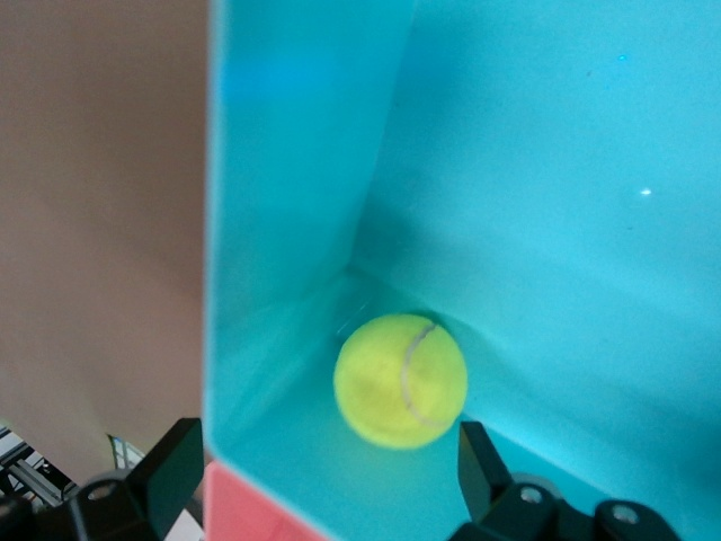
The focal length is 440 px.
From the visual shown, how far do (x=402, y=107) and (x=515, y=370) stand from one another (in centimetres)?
14.0

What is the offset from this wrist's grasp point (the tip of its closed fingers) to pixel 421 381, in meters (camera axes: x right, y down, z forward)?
(0.037, -0.010, 0.033)

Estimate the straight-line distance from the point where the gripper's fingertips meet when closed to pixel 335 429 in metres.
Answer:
0.073

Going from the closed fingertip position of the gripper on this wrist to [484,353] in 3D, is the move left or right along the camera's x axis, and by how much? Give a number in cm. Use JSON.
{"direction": "right", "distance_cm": 7.4}

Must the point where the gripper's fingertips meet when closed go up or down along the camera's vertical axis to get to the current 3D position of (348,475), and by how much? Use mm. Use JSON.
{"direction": "down", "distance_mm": 41}

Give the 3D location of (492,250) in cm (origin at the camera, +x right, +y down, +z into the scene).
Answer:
(5.9, -1.0, 19.8)

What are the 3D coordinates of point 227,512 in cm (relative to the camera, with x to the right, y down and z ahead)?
(-7.5, 13.2, 23.8)

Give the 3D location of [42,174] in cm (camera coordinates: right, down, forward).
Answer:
(-25.4, -7.8, 34.1)

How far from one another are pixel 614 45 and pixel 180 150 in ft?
0.736

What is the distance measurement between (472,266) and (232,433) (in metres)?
0.143

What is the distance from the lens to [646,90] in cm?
14.5

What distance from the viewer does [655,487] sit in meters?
0.214

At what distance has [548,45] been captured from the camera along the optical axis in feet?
0.502

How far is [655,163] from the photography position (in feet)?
0.505

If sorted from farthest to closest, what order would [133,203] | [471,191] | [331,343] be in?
[133,203] → [331,343] → [471,191]

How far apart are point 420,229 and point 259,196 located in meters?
0.089

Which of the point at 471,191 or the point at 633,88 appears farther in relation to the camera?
the point at 471,191

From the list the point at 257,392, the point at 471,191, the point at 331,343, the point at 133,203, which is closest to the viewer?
the point at 471,191

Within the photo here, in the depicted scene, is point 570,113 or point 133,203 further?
point 133,203

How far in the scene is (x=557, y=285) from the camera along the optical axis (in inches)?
7.53

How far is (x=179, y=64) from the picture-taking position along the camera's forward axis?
0.757 feet

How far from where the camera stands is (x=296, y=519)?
19.8 centimetres

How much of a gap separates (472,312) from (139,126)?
0.744ft

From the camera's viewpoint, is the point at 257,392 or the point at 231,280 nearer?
the point at 231,280

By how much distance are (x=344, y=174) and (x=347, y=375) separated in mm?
94

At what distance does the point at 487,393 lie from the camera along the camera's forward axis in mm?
238

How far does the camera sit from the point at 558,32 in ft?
0.492
